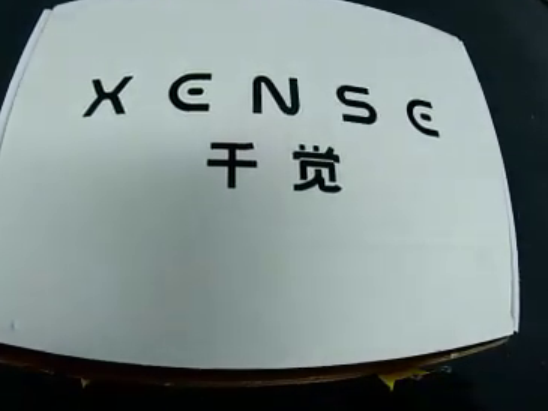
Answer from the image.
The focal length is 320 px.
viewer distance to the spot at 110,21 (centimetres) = 9
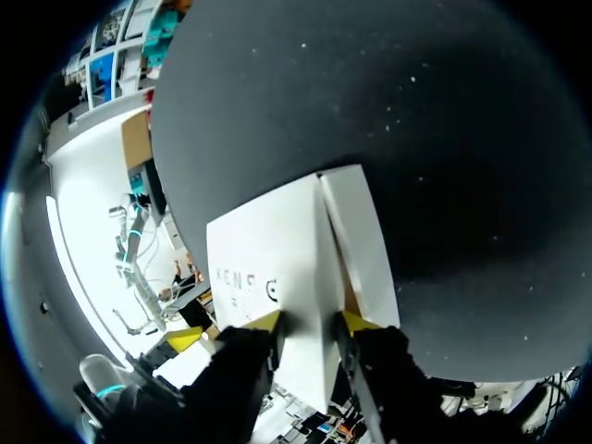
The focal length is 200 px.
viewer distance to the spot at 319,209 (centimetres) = 10
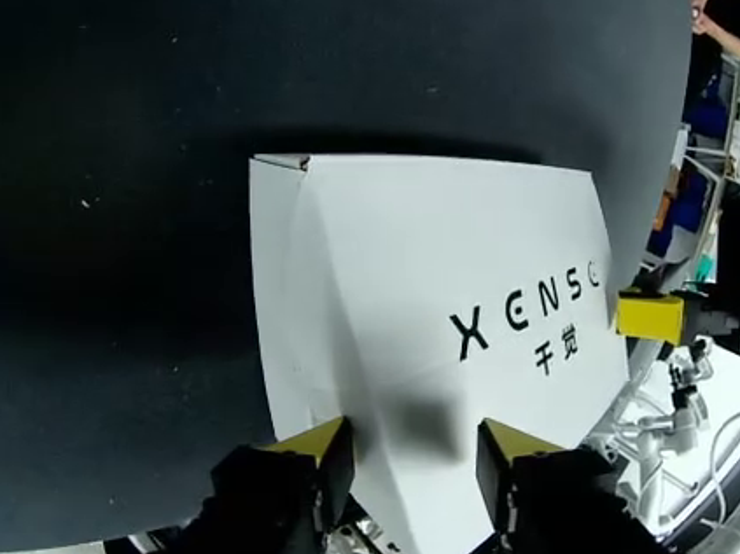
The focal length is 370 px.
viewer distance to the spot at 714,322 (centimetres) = 14
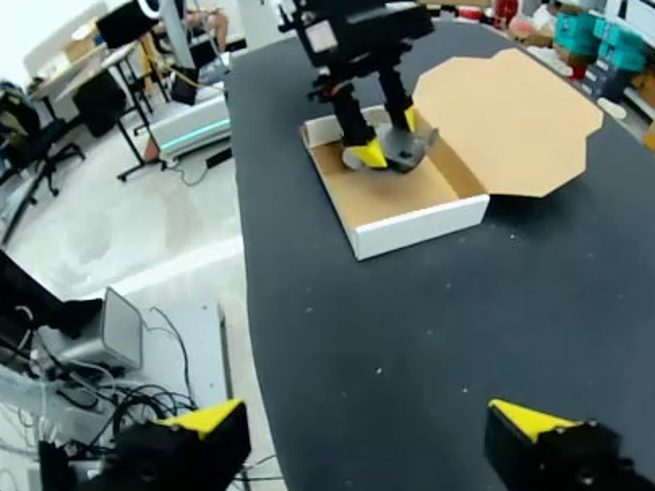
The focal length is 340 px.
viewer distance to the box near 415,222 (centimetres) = 31
